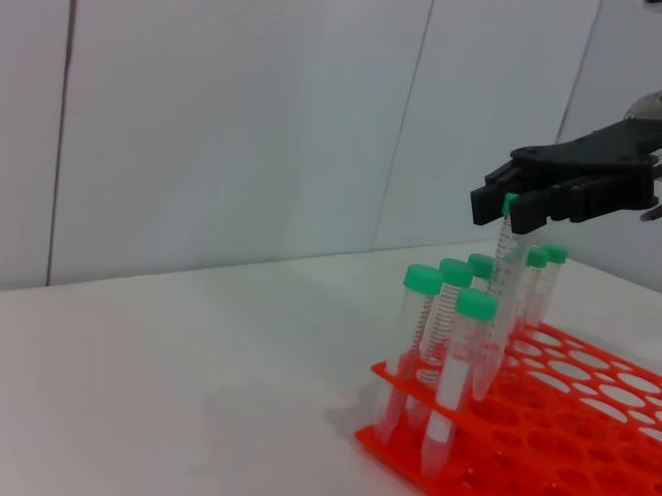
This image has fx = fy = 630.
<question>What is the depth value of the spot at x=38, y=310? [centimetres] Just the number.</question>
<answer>47.0</answer>
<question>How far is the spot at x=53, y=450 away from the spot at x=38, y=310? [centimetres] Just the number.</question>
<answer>16.6</answer>
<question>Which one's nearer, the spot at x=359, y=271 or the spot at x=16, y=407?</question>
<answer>spot at x=16, y=407</answer>
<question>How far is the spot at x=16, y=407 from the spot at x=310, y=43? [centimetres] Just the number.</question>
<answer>41.1</answer>
